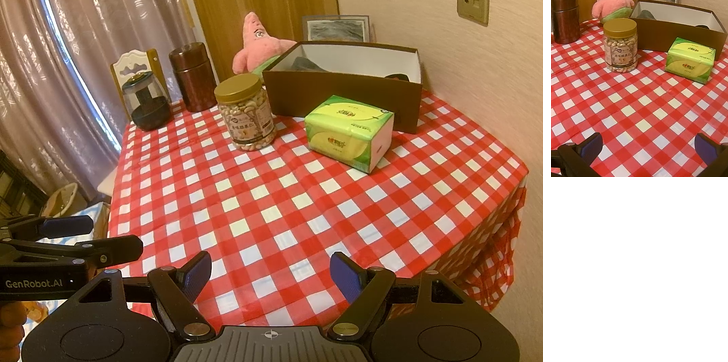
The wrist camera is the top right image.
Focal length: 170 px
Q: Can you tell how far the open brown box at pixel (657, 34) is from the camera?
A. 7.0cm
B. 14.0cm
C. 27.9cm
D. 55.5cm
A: D.
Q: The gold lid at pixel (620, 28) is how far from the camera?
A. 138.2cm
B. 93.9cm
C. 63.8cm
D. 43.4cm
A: D.
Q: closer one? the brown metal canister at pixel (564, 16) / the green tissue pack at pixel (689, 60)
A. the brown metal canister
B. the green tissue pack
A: B.
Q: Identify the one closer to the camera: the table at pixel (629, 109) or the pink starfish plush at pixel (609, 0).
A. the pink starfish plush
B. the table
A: B.
